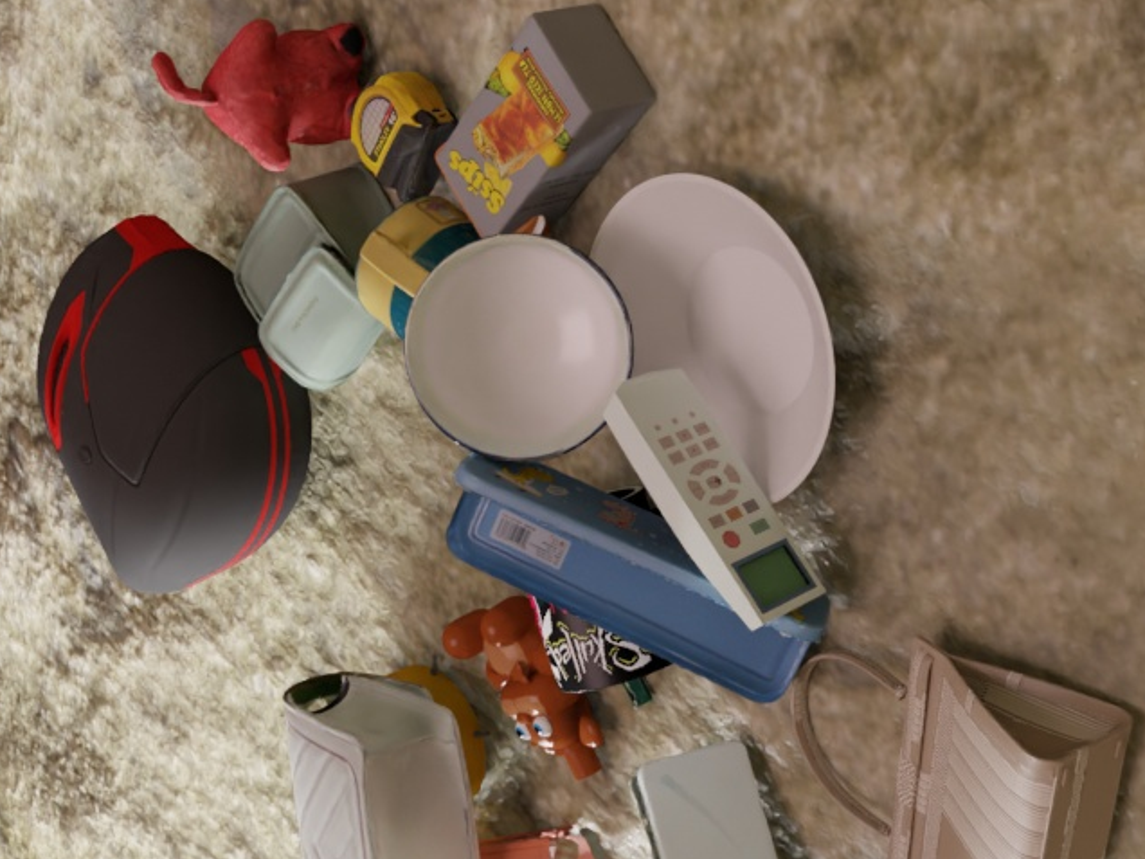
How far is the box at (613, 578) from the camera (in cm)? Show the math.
Edge pixels: (456, 469), (819, 643)
Actual span ≈ 21.3 cm
Span in the image = sqrt((819 - 456)^2 + (643 - 469)^2) = 403 px
Focal length ≈ 1650 px
Depth = focal length * actual span / span in the image = 1650 * 21.3 / 403 = 87.2 cm
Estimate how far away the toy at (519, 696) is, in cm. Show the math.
Edge pixels: (480, 609), (577, 780)
Actual span ≈ 12.6 cm
Span in the image = sqrt((577 - 480)^2 + (780 - 609)^2) = 197 px
Depth = focal length * actual span / span in the image = 1650 * 12.6 / 197 = 105.5 cm
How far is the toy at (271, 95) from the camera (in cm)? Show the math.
Edge pixels: (150, 64), (365, 64)
Actual span ≈ 13.2 cm
Span in the image = 365 - 150 = 215 px
Depth = focal length * actual span / span in the image = 1650 * 13.2 / 215 = 101.3 cm
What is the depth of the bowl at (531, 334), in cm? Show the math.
Edge pixels: (402, 347), (633, 347)
Actual span ≈ 12.1 cm
Span in the image = 633 - 402 = 231 px
Depth = focal length * actual span / span in the image = 1650 * 12.1 / 231 = 86.4 cm
